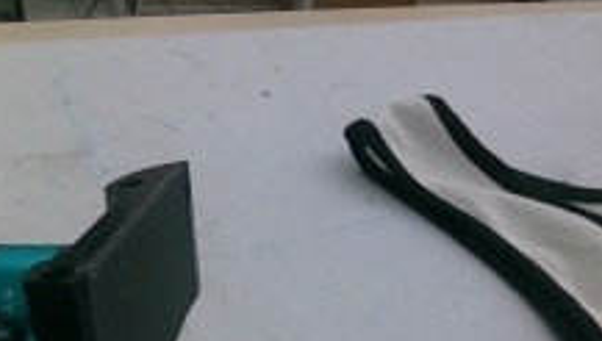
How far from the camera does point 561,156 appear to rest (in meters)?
0.283

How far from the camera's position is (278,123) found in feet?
0.941

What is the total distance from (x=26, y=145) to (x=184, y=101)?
0.248 ft

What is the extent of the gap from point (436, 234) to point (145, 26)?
0.244 meters

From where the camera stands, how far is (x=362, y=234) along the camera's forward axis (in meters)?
0.218

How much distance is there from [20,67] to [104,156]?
101mm

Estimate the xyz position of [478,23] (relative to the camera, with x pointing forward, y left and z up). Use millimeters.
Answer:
(464, -139, 114)

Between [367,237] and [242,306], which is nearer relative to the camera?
[242,306]

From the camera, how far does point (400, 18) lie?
452 mm

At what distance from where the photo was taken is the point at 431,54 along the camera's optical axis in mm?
391

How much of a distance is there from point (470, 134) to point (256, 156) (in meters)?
0.099

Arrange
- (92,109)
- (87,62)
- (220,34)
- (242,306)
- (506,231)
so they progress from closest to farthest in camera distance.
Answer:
1. (242,306)
2. (506,231)
3. (92,109)
4. (87,62)
5. (220,34)

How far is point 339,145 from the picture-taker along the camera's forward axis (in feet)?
0.899

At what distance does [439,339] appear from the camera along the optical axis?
0.577 ft

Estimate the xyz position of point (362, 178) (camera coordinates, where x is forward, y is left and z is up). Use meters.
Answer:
(0.251, -0.026, -0.004)

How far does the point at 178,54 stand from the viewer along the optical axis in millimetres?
349

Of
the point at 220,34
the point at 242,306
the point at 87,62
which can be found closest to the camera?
the point at 242,306

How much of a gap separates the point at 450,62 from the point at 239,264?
0.781 ft

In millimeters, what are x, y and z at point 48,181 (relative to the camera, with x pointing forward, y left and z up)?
(231, 93, -4)

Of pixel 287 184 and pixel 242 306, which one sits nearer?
pixel 242 306

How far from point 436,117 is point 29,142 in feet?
0.583

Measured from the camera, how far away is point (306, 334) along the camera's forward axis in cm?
17.4

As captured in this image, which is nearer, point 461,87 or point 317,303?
point 317,303
